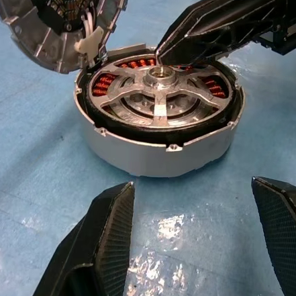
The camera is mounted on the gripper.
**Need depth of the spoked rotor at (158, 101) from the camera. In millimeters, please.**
Around 129 millimeters.

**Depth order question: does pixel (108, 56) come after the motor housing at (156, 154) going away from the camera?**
Yep.

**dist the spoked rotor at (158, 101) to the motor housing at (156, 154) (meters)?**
Estimated: 0.031 meters.

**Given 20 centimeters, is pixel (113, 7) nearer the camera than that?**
Yep.

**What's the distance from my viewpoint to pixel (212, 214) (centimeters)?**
That's 12.7 centimeters.

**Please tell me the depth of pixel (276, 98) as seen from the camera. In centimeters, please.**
Estimated at 19.5 centimeters.

